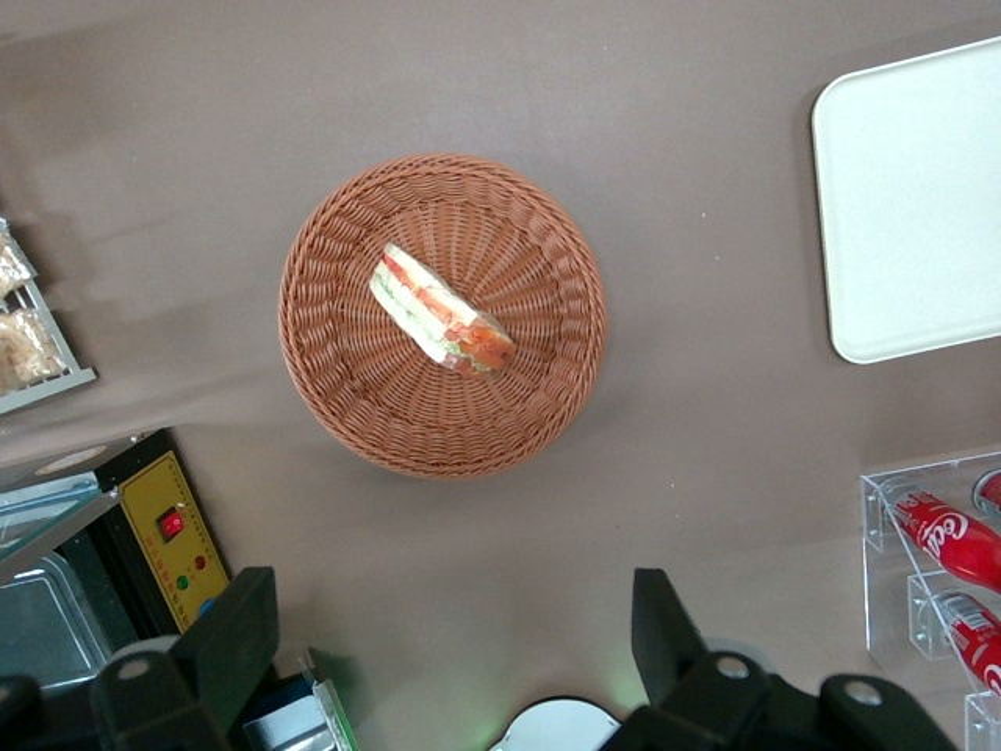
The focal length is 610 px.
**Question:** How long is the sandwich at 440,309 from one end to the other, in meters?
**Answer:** around 0.147 m

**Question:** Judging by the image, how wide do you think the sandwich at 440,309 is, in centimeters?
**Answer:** Approximately 5.1 cm.

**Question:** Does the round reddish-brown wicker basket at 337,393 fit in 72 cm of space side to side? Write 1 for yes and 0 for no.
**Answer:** 1

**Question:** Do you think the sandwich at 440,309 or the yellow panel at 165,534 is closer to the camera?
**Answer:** The sandwich, by the look of it.

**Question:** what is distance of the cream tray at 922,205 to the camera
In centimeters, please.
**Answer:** Approximately 55.4 cm.

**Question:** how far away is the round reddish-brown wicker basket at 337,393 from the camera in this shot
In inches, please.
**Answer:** Approximately 22.9 in.

